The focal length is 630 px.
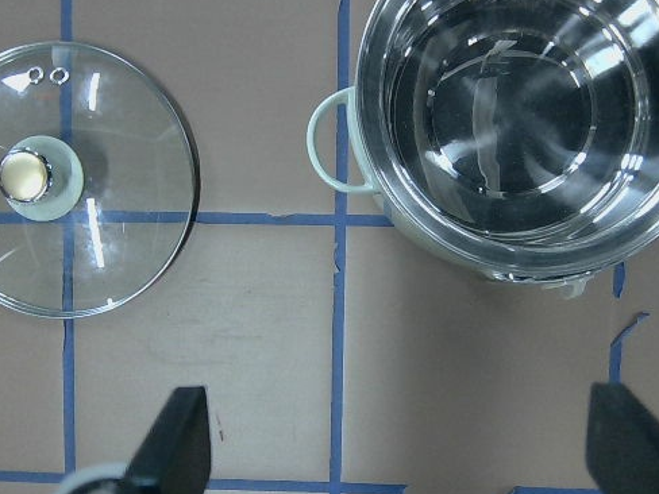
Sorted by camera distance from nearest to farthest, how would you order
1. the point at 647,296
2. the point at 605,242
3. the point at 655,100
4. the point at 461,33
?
the point at 605,242 → the point at 655,100 → the point at 461,33 → the point at 647,296

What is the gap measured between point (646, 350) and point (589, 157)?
0.598 feet

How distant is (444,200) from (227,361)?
239 mm

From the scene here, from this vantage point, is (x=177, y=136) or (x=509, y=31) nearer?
(x=509, y=31)

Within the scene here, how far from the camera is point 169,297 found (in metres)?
0.562

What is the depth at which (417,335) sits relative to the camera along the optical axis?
549 mm

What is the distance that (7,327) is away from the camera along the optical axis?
57.3 cm

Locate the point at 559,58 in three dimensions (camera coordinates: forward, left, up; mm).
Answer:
(482, -178, 146)

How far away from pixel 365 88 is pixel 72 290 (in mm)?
328

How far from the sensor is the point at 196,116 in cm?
55.1

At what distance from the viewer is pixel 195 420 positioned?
132mm

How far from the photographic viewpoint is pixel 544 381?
54.4cm

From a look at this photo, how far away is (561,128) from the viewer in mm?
485

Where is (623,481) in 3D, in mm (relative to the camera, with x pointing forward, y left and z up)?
(123, -58, -47)

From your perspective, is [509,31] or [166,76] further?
[166,76]

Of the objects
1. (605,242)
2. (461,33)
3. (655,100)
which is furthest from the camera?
(461,33)

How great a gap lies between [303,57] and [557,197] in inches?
9.50

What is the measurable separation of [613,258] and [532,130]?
0.134 metres

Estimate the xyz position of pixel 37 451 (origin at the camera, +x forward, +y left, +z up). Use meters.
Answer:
(0.578, 0.264, -0.185)

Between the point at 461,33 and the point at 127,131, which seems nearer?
the point at 461,33

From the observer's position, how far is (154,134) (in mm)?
553

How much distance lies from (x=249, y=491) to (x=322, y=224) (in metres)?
0.248

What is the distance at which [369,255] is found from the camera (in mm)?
547
